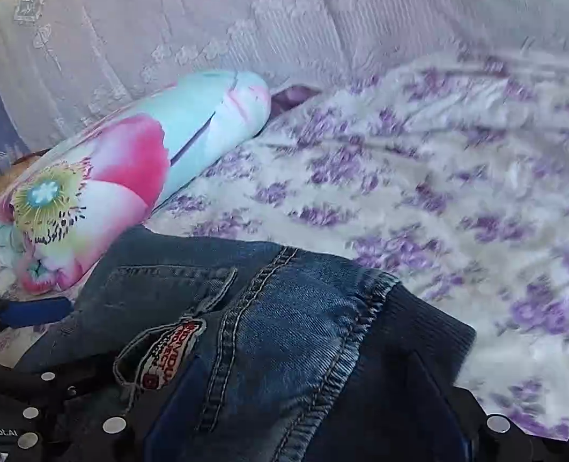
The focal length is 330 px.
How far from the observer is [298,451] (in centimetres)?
9.3

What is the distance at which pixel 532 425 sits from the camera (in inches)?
3.65

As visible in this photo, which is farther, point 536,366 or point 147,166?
point 147,166

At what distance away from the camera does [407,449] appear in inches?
3.59

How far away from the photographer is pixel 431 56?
1.160 ft

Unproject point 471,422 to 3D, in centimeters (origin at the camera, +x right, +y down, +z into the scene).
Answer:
(4.8, 4.8, 6.5)

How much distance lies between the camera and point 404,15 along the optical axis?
0.360 m

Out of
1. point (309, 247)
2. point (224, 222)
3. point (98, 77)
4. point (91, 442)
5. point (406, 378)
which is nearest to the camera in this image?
point (91, 442)

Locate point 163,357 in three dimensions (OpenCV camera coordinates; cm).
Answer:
(-5.3, 5.3, 12.8)

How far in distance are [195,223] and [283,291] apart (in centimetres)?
21.4

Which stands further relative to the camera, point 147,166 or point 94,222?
point 147,166

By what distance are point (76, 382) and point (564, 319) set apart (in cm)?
25.4

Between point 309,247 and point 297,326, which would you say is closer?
point 297,326

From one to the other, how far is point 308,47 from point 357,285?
456 mm

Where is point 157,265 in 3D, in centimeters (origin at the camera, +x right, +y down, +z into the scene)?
(-7.6, 1.9, 18.6)

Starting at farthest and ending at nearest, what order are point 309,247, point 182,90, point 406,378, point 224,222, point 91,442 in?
point 182,90, point 224,222, point 309,247, point 406,378, point 91,442

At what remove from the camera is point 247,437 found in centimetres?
9.7

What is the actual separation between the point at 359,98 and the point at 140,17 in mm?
469

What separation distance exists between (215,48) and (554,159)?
52.8cm

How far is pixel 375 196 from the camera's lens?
0.301m

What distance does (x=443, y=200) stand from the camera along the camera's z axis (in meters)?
0.267

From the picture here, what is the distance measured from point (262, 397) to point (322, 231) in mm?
179

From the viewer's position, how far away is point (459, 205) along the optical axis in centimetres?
25.6
